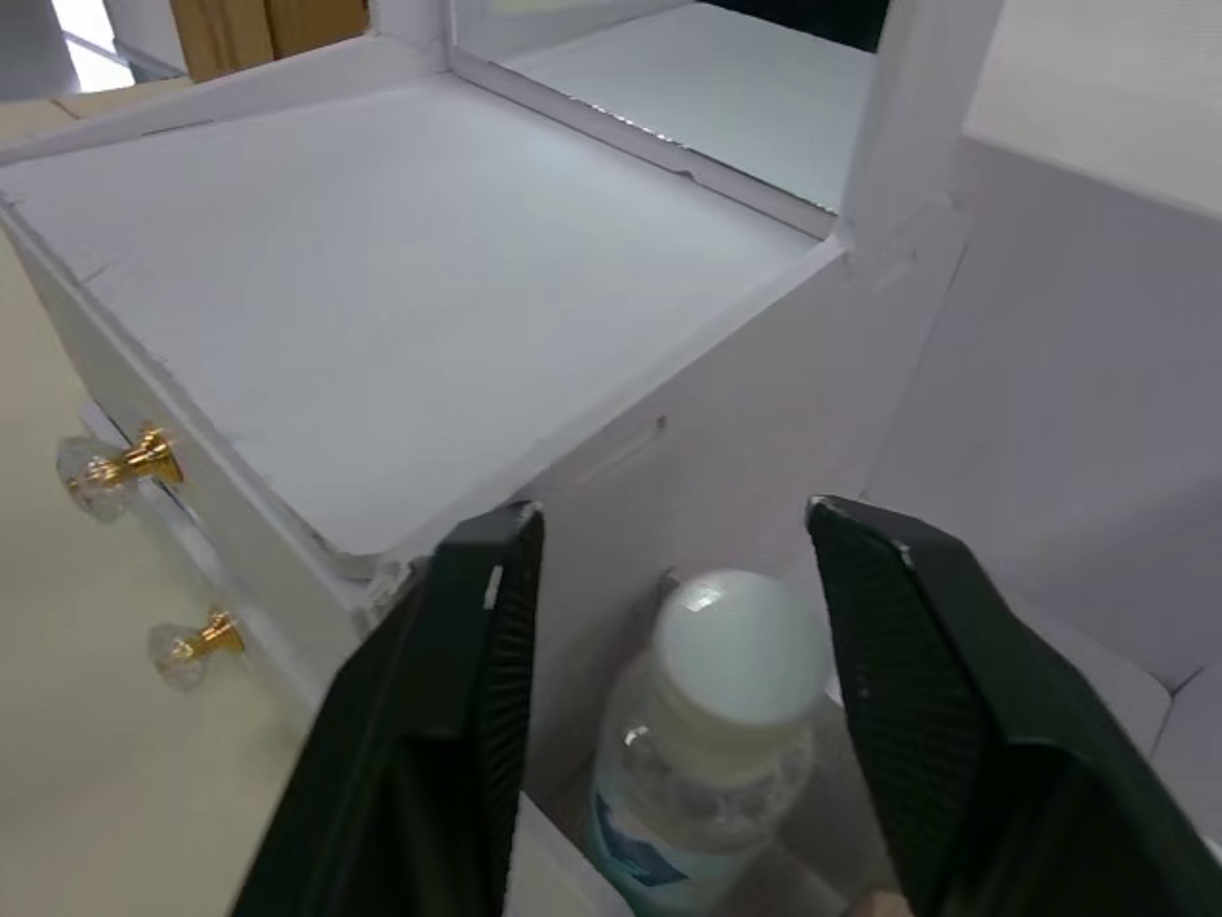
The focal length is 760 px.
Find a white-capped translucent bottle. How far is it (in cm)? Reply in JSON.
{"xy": [697, 736], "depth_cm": 10.8}
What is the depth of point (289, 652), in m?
0.144
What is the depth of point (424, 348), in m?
0.133
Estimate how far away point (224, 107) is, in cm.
19.5
